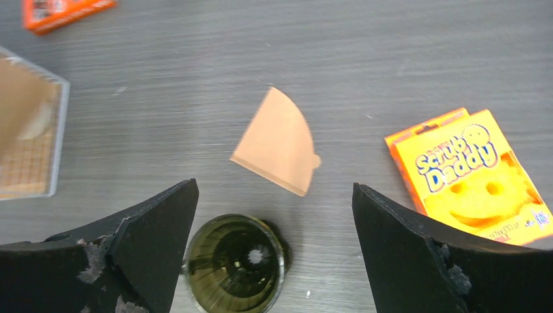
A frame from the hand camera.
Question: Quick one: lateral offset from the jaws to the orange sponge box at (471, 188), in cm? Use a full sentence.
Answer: With respect to the gripper tips, the lateral displacement of the orange sponge box at (471, 188) is 20 centimeters to the right.

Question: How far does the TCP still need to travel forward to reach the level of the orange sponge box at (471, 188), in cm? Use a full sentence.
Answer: In the gripper's forward direction, the gap from the tips to the orange sponge box at (471, 188) measures 8 centimeters.

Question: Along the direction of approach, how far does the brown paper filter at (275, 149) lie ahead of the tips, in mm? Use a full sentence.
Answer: The axial distance from the jaws to the brown paper filter at (275, 149) is 170 millimeters.

